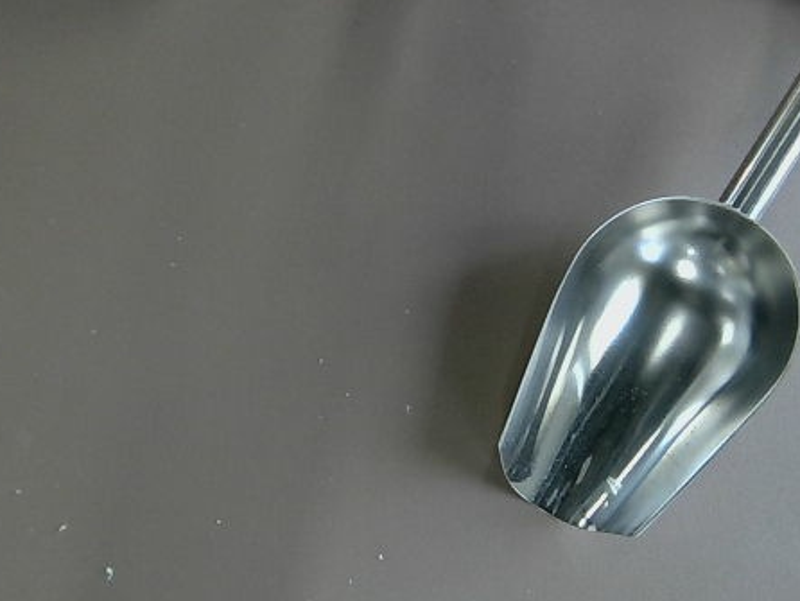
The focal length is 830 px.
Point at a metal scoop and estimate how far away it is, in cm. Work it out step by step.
Pixel: (669, 332)
Opposite edges: (616, 217), (798, 321)
Size in pixels = sqrt((798 - 616)**2 + (321 - 217)**2) = 210 px
Physical size ~ 8.4 cm
Distance = focal length * physical size / size in pixels = 830 * 8.4 / 210 = 33.2 cm
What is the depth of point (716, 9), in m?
0.399
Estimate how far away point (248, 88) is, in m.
0.379
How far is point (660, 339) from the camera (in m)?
0.354
